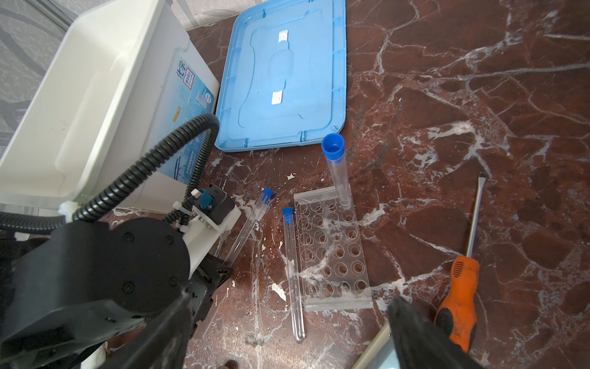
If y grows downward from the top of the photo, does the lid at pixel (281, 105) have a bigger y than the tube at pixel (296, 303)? no
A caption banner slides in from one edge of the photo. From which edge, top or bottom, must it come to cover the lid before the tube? top
